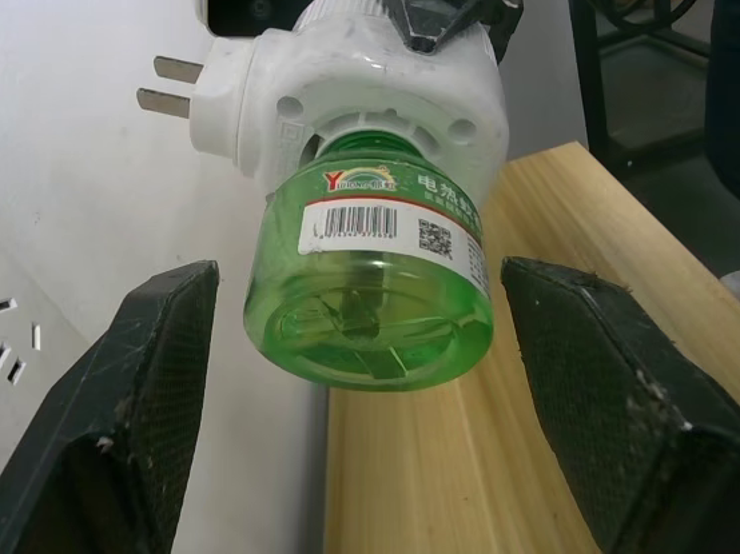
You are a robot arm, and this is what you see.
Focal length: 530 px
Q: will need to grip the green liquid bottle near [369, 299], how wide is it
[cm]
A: About 4 cm across.
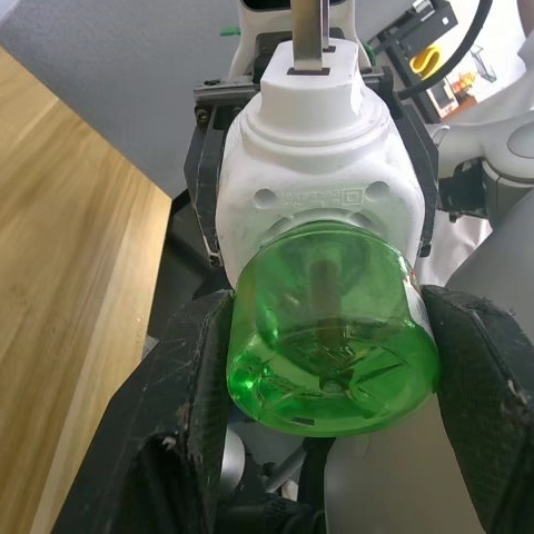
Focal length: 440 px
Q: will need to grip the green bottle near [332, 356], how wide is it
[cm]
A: About 4 cm across.
